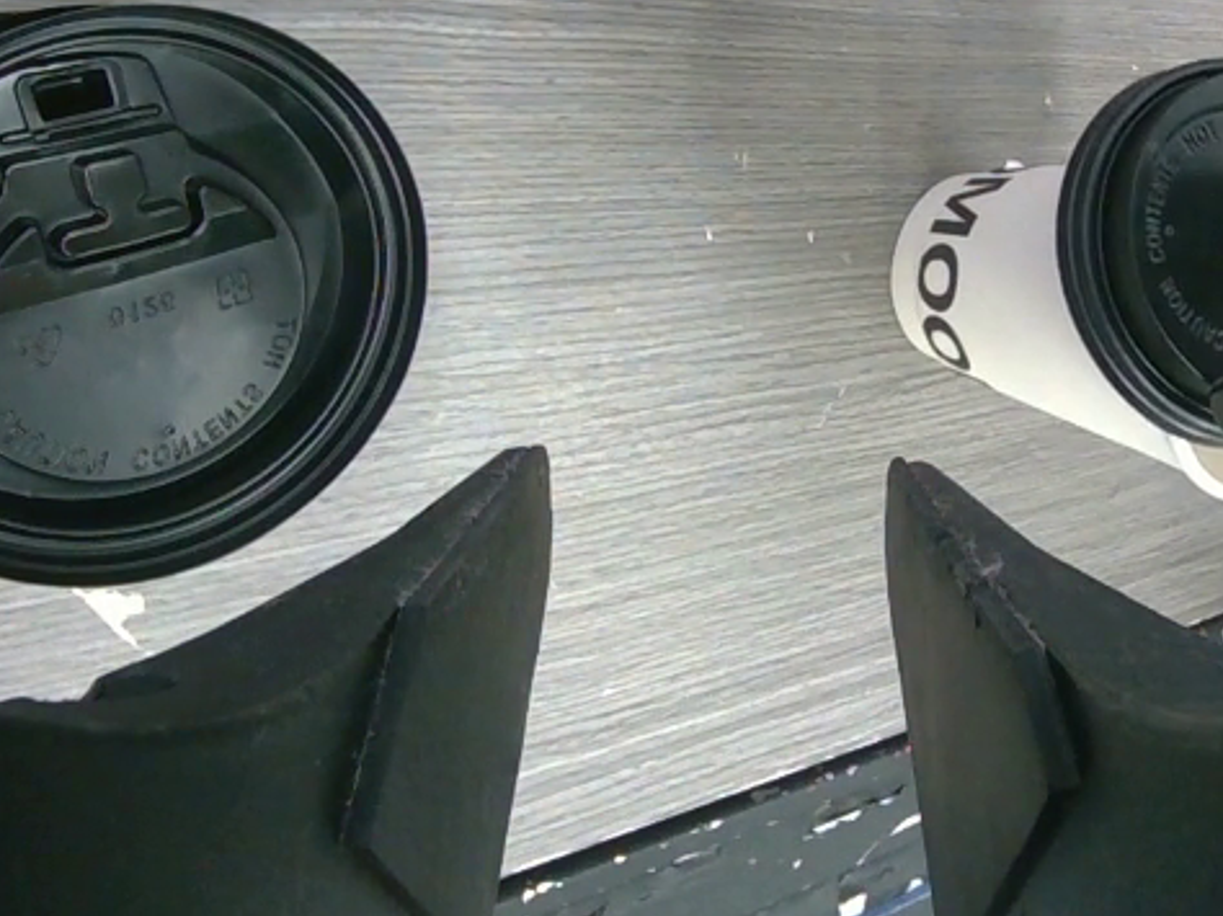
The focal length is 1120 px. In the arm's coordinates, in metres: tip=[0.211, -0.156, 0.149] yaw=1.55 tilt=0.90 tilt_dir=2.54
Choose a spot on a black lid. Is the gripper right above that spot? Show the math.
Black lid: at (91, 259)
Where the gripper would land: (390, 343)
Gap right in the picture ~ -0.065 m
Gap up in the picture ~ 0.028 m
Picture right, in the arm's axes = (cos(yaw), sin(yaw)) = (cos(1.55), sin(1.55)) = (0.021, 1.000)
Picture up, in the arm's axes = (-sin(yaw), cos(yaw)) = (-1.000, 0.021)
Move = gap right * picture right + gap up * picture up = -0.065 * (0.021, 1.000) + 0.028 * (-1.000, 0.021) = (-0.029, -0.064) m
New position = tip + move = (0.211, -0.156) + (-0.029, -0.064) = (0.182, -0.220) m
Distance to move = sqrt((-0.029)**2 + (-0.064)**2) = 0.070 m
Lined up (within 0.02 m)? 0.070 >= 0.02, so no
